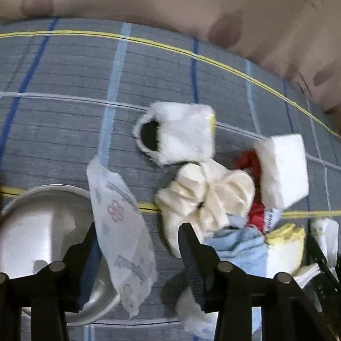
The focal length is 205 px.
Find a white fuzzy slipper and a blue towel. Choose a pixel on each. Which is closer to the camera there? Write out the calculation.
White fuzzy slipper: pixel (178, 137), depth ≈ 18.0 cm
Blue towel: pixel (240, 242), depth ≈ 15.9 cm
Compare the depths: 15.9 < 18.0
Closer: blue towel
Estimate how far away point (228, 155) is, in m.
0.23
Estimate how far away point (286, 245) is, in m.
0.18
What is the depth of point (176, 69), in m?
0.25
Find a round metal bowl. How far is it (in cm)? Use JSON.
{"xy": [38, 235], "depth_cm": 12.0}
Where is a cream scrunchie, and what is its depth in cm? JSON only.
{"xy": [206, 198], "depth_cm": 17.8}
